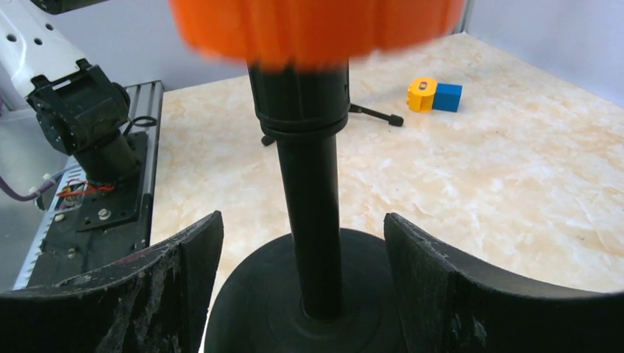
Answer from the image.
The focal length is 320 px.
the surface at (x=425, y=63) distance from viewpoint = 64.9 cm
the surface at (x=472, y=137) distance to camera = 45.9 cm
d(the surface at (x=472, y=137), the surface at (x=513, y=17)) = 39.0 cm
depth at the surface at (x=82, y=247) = 35.6 cm
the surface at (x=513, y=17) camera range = 65.6 cm
